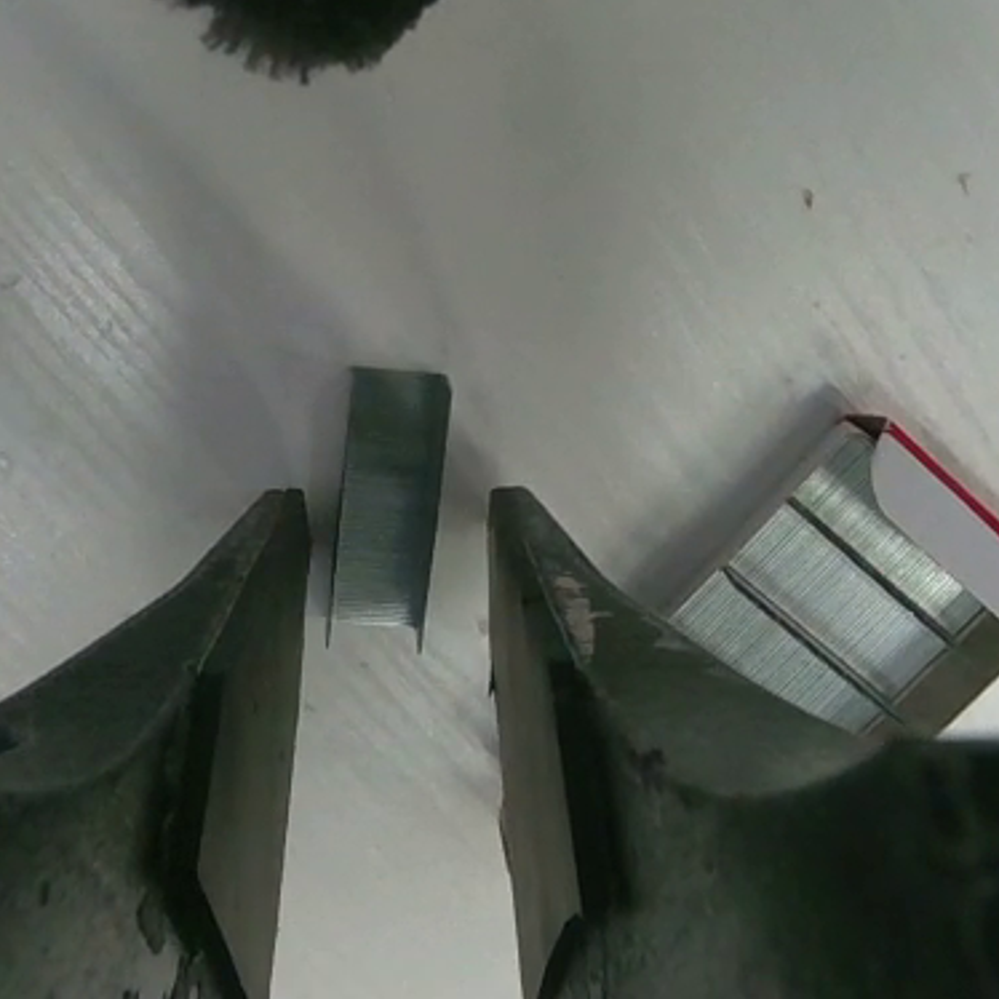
<question>What distance is the short grey metallic staple strip at (396, 415) from the camera at?</question>
<answer>Its depth is about 149mm.</answer>
<question>Let me know the length of the short grey metallic staple strip at (396, 415).</question>
<answer>It's about 35mm long.</answer>
<question>For my lab report, what is the width of the short grey metallic staple strip at (396, 415)?</question>
<answer>Probably around 13mm.</answer>
